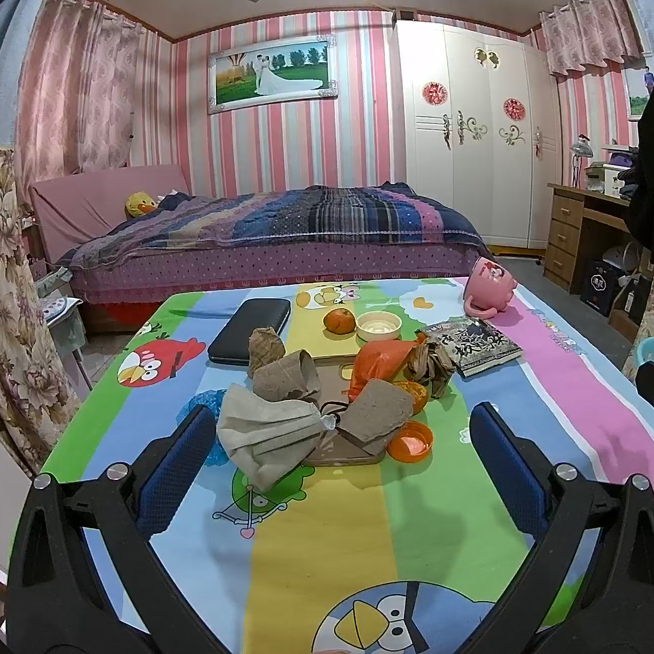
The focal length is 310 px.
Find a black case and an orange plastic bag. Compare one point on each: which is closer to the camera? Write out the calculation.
Black case: pixel (260, 312), depth ≈ 45.6 cm
Orange plastic bag: pixel (378, 359), depth ≈ 29.6 cm
Depths: 29.6 < 45.6
Closer: orange plastic bag
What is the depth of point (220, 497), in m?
0.20
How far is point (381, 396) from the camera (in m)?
0.25
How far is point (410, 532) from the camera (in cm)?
17.7
